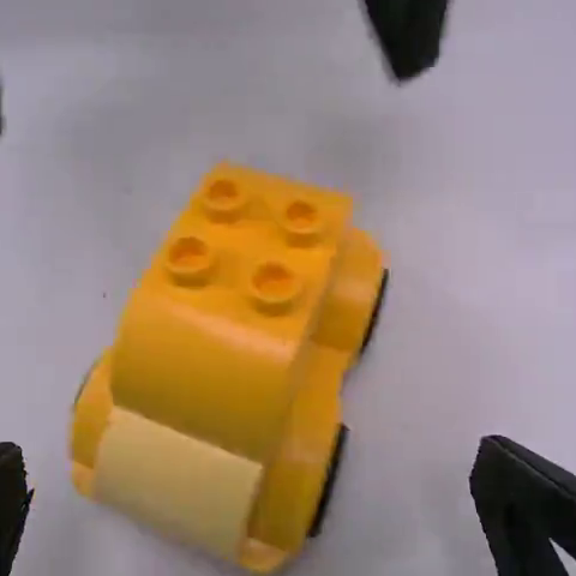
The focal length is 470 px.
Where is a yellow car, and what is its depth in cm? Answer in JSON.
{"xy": [223, 360], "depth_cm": 8.3}
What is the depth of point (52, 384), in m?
0.137
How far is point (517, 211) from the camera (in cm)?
17.5
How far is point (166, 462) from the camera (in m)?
0.090
